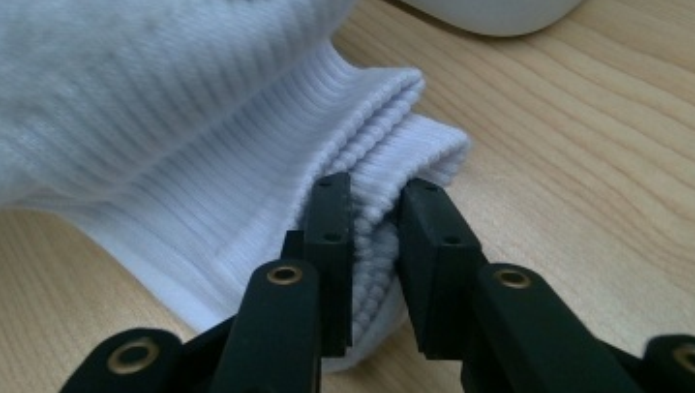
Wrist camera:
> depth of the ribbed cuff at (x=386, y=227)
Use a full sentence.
Measured from the camera, the ribbed cuff at (x=386, y=227) is 9.4 centimeters away.
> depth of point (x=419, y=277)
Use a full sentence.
Measured from the camera, point (x=419, y=277) is 7.8 centimeters away.
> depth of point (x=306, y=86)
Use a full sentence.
Measured from the camera, point (x=306, y=86) is 11.0 centimeters away.
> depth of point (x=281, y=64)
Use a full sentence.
Measured from the camera, point (x=281, y=64) is 10.1 centimeters away.
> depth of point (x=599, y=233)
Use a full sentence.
Measured from the camera, point (x=599, y=233) is 11.4 centimeters away.
